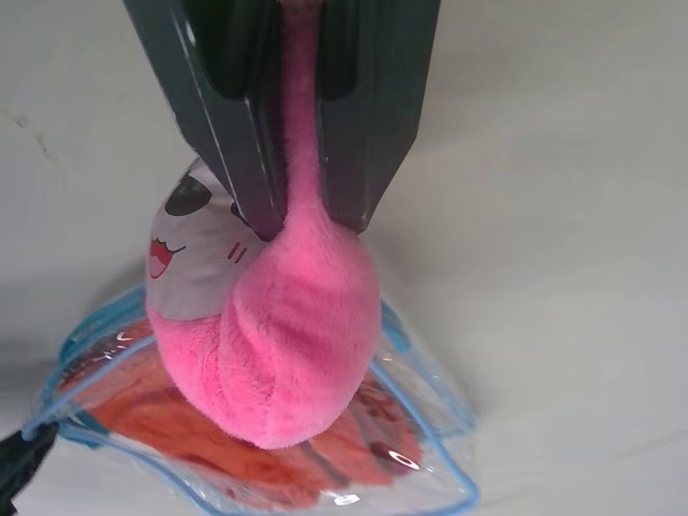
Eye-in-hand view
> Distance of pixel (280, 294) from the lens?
0.079 m
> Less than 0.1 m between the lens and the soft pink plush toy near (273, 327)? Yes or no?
yes
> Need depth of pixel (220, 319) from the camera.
0.087 m
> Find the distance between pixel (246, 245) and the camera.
0.095 m
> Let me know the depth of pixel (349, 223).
0.077 m
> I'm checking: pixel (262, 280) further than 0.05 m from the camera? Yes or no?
yes
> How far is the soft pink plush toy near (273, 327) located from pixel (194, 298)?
0.025 m
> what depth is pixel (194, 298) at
0.093 m
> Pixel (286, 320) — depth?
0.079 m
